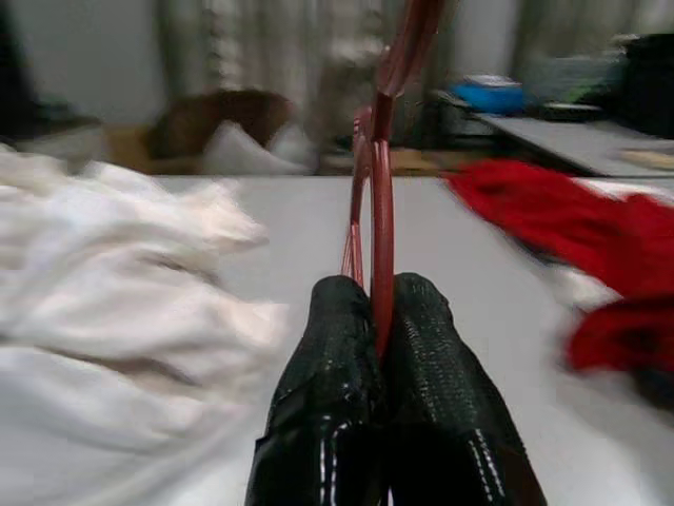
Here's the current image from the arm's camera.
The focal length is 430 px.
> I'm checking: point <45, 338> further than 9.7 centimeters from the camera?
yes
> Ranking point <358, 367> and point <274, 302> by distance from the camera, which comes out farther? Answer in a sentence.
Between point <358, 367> and point <274, 302>, the greater distance from the camera belongs to point <274, 302>.
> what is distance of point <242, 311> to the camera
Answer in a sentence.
From the viewpoint of this photo, point <242, 311> is 33.5 centimeters away.
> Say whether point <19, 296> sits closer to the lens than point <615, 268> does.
yes
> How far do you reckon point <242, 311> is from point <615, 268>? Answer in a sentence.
The direct distance between point <242, 311> and point <615, 268> works out to 32.4 centimeters.
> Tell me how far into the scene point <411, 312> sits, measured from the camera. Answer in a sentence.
The range from the camera to point <411, 312> is 7.7 centimeters.
